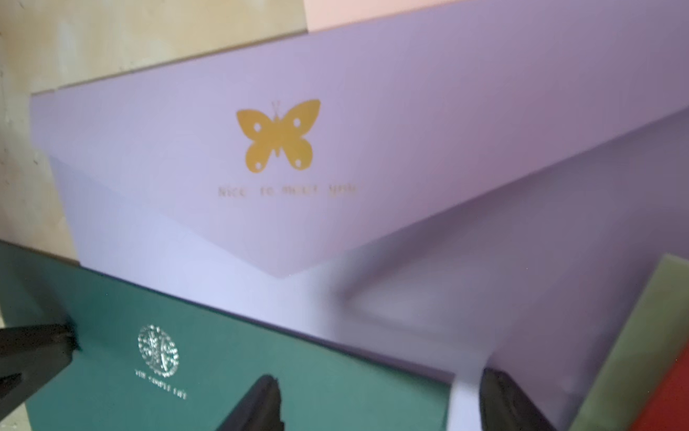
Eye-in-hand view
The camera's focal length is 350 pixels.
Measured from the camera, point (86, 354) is 177mm away.
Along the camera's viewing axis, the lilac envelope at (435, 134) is 85mm out.
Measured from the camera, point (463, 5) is 74mm away.
